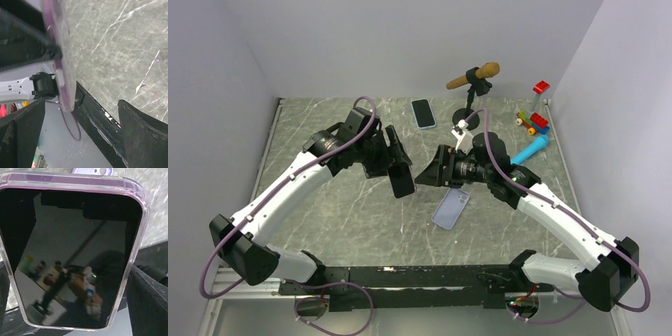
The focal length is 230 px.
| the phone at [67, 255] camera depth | 4.8 in |
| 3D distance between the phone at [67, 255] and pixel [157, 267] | 5.2 in |
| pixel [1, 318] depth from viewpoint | 4.9 in |
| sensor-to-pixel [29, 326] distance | 17.7 in |
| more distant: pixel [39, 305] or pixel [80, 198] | pixel [39, 305] |
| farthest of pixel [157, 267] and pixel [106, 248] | pixel [157, 267] |
